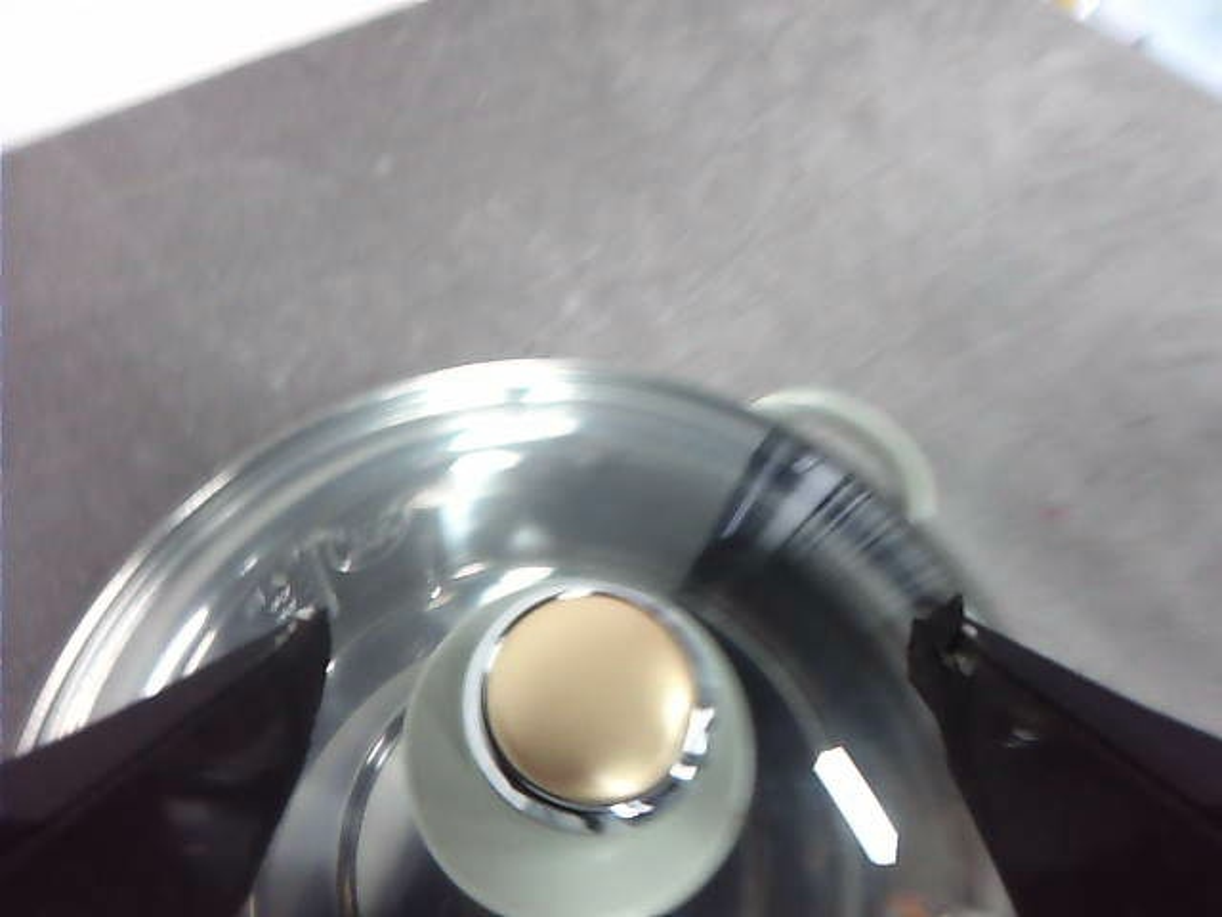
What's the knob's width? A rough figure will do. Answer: It's about 4 cm across.
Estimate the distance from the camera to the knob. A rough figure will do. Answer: It's about 16 cm away.
